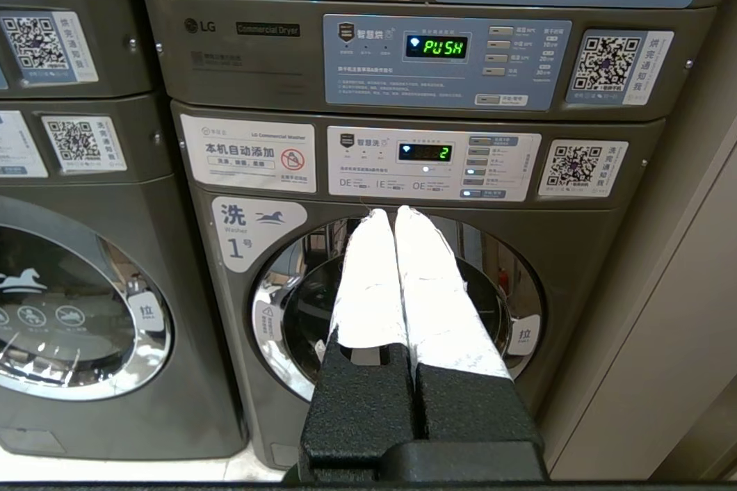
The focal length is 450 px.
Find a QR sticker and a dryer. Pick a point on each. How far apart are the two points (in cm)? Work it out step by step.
QR sticker: pixel (83, 135), depth ≈ 65.5 cm
Dryer: pixel (65, 328), depth ≈ 91.4 cm
Gap across the image ≈ 38.5 cm
Depth gap = 91.4 − 65.5 = 25.9 cm
Distance = √(gap across the image² + depth gap²) = √(38.5² + 25.9²) = 46.4 cm
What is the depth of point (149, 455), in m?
1.192
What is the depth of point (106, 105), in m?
0.629
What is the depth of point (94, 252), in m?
0.790
